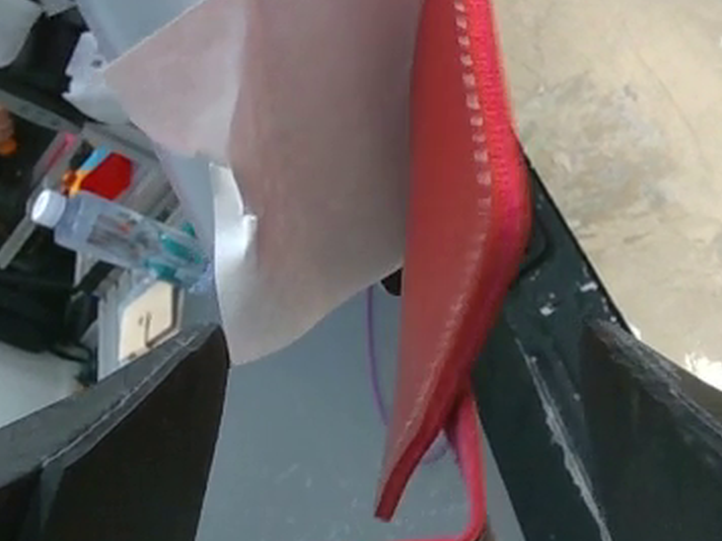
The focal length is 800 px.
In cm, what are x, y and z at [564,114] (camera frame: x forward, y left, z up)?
(54.1, -14.1, 10.8)

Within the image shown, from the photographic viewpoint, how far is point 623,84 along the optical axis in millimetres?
511

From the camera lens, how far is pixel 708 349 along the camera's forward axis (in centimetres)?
40.6

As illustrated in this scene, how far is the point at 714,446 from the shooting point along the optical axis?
3.34 inches

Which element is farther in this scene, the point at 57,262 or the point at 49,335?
the point at 49,335

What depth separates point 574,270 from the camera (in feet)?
1.60

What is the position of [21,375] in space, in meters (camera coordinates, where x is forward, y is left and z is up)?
(2.897, 1.200, -0.372)

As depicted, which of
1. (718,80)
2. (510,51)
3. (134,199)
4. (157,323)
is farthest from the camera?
(134,199)

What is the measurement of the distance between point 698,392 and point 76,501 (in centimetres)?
7.7

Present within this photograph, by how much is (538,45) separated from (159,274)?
0.45 m

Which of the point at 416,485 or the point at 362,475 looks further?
the point at 362,475

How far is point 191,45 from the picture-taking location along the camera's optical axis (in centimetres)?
10.7

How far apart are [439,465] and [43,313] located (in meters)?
2.64

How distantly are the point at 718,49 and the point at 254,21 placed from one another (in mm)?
432

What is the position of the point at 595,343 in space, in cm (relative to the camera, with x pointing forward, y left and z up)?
(13.9, -4.1, -1.3)

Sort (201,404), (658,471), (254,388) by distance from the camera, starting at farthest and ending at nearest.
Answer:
(254,388), (201,404), (658,471)

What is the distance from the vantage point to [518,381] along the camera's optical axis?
48.7 cm

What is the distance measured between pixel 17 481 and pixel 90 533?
16 millimetres

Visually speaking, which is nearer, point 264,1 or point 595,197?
point 264,1

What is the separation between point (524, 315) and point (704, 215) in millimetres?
127

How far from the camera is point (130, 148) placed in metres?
0.80

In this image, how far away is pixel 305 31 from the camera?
112 mm

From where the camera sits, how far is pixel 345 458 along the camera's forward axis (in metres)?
0.58
